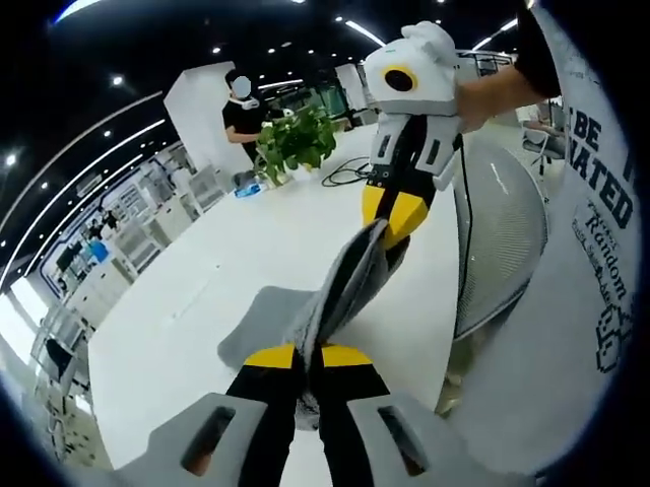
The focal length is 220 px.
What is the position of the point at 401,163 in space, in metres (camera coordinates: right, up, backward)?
(0.076, 0.073, -0.171)

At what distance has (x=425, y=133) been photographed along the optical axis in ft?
0.531

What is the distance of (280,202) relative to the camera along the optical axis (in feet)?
2.621

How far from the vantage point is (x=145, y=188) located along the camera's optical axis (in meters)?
2.680

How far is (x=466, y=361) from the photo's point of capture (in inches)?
8.17

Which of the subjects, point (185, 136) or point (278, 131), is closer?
point (278, 131)

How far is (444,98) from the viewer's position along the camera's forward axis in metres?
0.113

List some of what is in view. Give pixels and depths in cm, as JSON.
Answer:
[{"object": "white table", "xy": [203, 294], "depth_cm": 50.6}, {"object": "grey towel", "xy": [340, 289], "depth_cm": 12.6}]

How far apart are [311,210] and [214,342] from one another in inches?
18.11

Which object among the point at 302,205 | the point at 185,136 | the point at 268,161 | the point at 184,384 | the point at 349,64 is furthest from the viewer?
the point at 349,64

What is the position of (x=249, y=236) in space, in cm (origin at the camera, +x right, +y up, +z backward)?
(-21.4, 2.9, -66.8)

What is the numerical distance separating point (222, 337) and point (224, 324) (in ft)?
0.109

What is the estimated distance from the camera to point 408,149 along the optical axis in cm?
17.5

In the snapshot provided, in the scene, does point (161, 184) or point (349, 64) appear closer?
point (161, 184)

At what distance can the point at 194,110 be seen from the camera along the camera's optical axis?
2.532 metres

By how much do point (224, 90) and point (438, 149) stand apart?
388.0cm

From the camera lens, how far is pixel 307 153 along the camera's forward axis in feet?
2.450

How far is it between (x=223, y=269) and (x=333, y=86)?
6.207 feet
